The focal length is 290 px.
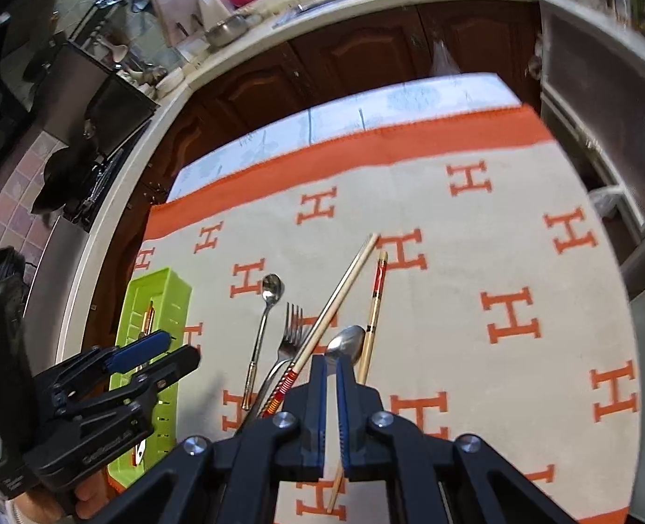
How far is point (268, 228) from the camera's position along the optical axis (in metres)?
0.35

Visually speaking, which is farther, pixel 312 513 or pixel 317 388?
pixel 312 513

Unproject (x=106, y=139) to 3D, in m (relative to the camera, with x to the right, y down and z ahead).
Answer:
(-0.777, -0.466, 0.743)

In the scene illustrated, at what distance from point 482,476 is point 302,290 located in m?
0.25

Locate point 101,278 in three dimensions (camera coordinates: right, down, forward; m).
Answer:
(-0.442, 0.021, 0.443)

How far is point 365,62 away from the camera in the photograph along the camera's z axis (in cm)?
68.9

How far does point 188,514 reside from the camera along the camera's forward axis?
3.9 cm

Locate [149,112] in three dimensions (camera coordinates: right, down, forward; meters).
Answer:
(-0.553, -0.494, 0.700)

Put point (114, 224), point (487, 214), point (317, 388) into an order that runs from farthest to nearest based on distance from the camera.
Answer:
point (114, 224) > point (487, 214) > point (317, 388)

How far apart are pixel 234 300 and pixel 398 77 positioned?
0.81m

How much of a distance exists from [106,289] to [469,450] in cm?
61.9

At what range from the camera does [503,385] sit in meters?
0.17

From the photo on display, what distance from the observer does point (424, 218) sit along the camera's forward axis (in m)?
0.27

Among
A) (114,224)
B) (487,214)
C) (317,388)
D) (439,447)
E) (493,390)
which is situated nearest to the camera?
(439,447)

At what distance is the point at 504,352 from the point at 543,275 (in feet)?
0.25

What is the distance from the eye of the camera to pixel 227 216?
1.308ft

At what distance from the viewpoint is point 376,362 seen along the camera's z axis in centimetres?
22.2

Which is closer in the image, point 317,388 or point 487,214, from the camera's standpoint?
point 317,388

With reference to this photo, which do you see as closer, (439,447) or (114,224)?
(439,447)

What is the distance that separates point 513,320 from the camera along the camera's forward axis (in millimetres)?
190

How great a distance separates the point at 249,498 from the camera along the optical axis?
0.04 metres

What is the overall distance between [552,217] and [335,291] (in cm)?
22.8

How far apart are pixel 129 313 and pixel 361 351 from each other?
1.153 feet
